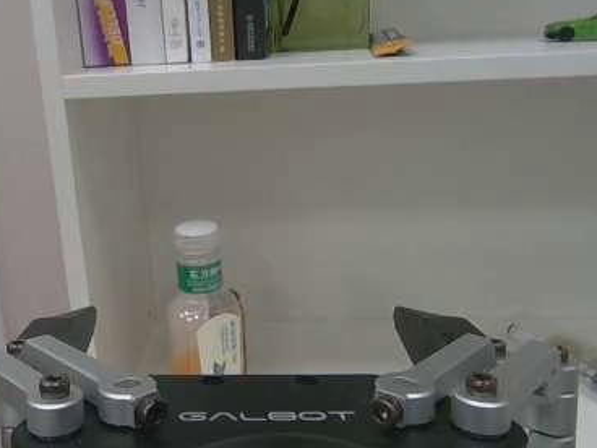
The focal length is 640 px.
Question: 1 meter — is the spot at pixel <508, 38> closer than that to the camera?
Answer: yes

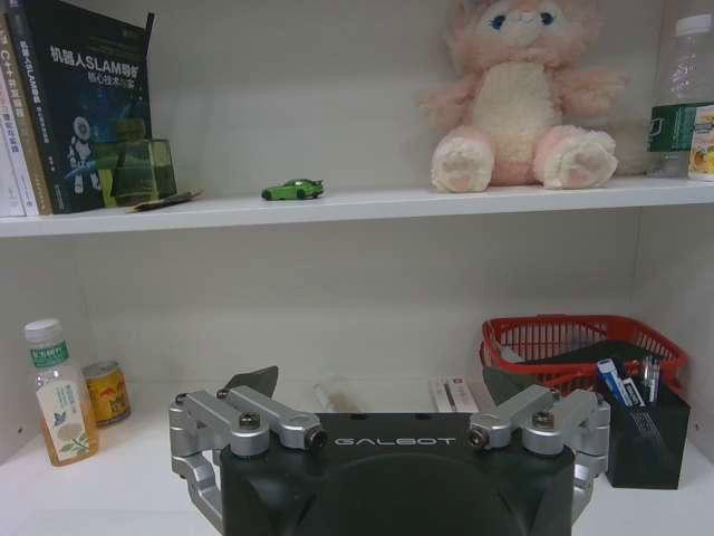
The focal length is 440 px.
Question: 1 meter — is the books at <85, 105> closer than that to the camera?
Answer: yes

